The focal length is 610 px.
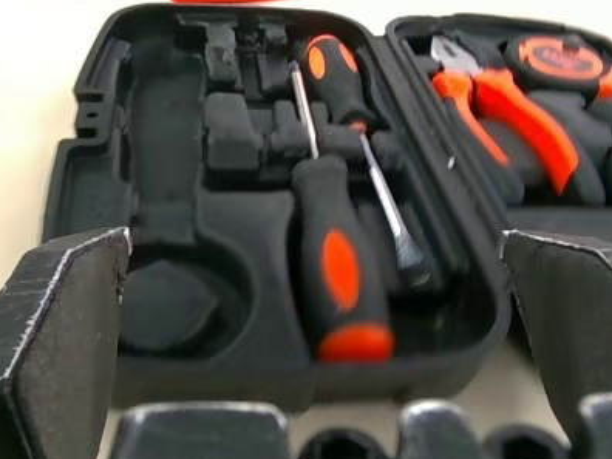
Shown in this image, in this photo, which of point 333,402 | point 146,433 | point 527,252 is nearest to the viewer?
point 146,433

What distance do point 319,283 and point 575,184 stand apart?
0.127m

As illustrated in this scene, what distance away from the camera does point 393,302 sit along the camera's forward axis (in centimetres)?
20.6

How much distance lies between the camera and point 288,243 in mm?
204

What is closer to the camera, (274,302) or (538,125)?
(274,302)

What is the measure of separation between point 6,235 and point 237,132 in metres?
0.097

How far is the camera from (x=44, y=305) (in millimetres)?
65

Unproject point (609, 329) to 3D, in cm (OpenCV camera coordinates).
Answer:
(3.6, 1.2, 7.3)

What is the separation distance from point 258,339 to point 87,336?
0.323ft

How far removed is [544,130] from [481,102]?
0.041 m

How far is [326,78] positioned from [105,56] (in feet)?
0.343

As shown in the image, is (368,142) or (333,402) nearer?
(333,402)

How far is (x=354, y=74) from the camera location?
298mm

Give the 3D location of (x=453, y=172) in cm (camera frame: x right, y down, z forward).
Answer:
(5.8, -2.3, 24.2)

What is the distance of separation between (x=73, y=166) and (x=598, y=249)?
18.6 centimetres

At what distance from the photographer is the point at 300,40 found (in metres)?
0.342

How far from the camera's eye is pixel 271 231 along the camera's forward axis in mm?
205

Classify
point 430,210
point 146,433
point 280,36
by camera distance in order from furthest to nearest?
point 280,36, point 430,210, point 146,433

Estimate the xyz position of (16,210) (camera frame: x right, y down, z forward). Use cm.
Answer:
(-11.3, -0.7, 23.3)

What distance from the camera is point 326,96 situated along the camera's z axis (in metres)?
0.288

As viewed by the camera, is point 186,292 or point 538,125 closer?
point 186,292

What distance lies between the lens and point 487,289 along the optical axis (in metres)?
0.196

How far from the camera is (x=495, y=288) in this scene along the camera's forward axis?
0.637 feet
